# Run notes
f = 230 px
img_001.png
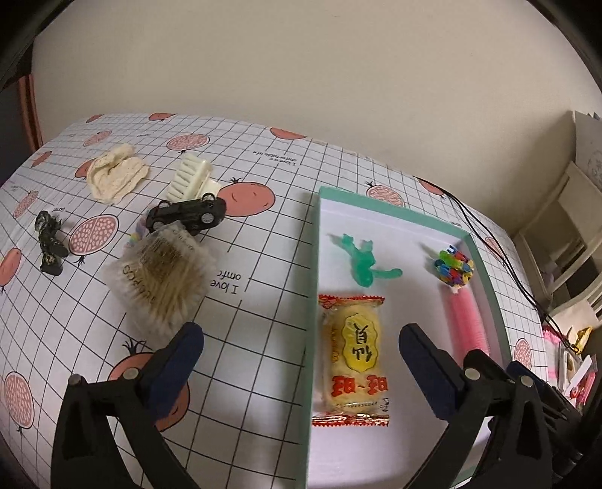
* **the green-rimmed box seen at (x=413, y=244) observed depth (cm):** 26
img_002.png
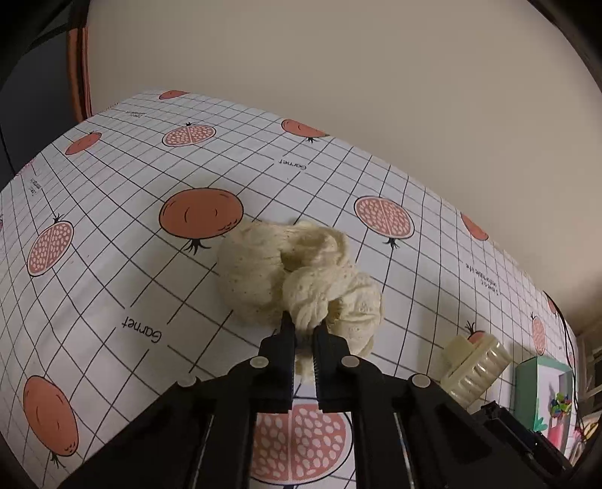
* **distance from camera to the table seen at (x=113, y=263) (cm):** 13
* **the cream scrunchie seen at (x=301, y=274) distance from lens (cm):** 11
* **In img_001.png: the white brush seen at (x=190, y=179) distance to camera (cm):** 19
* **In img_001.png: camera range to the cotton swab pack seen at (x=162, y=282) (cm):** 14
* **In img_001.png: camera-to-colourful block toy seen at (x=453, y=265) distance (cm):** 22
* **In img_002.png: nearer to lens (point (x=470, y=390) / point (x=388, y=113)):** point (x=470, y=390)
